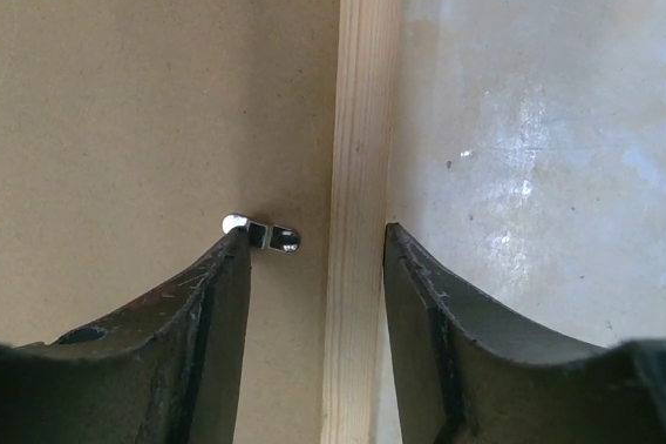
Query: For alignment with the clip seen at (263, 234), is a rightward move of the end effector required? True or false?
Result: false
